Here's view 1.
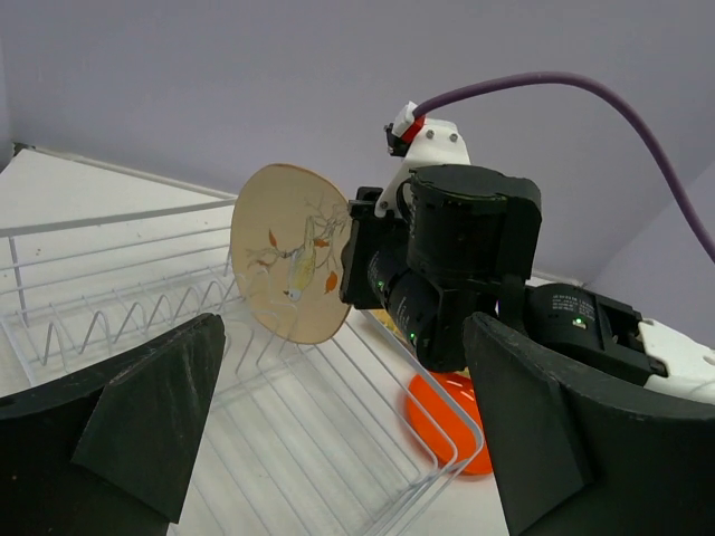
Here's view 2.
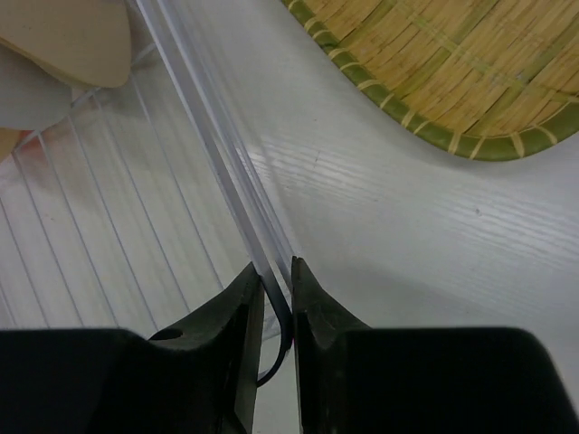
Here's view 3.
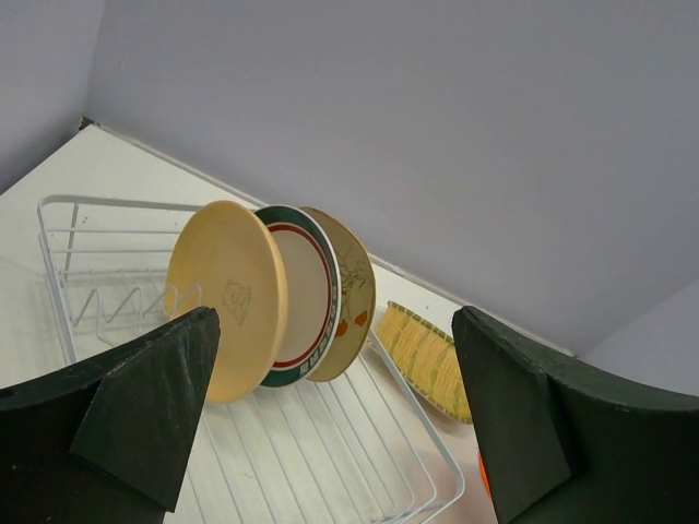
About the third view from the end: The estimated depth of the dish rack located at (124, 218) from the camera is 45.4cm.
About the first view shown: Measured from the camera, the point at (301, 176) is 42.8cm away.
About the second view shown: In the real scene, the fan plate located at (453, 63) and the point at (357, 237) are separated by 11.6cm, point to point.
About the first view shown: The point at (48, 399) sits 7.5cm from the camera.
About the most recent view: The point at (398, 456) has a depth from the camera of 54.8cm.
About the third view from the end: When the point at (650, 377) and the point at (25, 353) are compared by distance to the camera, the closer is the point at (650, 377).
